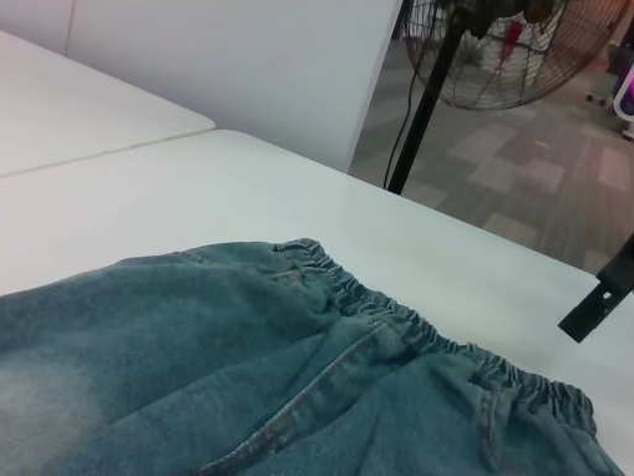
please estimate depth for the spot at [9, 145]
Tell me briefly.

About 62.9 centimeters from the camera.

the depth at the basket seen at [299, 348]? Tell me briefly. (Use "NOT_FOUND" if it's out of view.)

NOT_FOUND

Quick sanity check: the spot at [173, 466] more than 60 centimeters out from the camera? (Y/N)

N.

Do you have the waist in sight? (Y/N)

Y.

